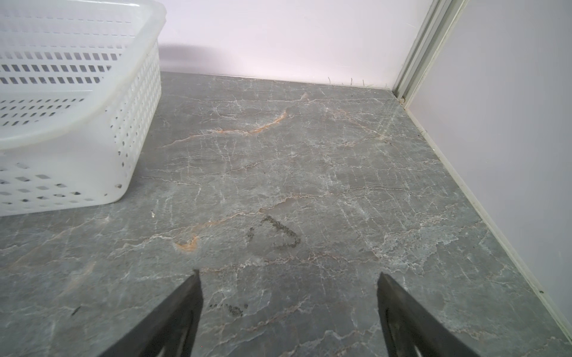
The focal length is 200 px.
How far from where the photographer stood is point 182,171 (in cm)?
22.2

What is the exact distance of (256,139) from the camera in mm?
269

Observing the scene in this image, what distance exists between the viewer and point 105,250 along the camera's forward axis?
166mm

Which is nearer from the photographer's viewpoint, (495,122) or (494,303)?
(494,303)

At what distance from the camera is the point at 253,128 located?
0.281 metres

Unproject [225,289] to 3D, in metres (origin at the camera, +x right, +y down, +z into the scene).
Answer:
(-0.049, 0.086, 0.156)

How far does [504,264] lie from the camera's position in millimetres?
191

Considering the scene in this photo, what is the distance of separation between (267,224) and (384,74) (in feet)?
1.328

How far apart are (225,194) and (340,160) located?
14.5 centimetres

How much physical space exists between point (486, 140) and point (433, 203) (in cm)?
12.0

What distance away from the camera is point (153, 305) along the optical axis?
145 mm

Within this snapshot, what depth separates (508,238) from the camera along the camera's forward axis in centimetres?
22.0

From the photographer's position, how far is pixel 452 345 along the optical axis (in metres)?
0.059

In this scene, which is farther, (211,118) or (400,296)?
(211,118)

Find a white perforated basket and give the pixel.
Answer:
[92,123]

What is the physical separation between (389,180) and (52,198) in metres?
0.321

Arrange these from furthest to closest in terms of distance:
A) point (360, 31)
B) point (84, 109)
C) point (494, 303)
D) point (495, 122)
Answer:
point (360, 31) > point (495, 122) > point (494, 303) > point (84, 109)

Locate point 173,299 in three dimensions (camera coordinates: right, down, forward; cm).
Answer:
(-4.2, 4.4, 7.3)
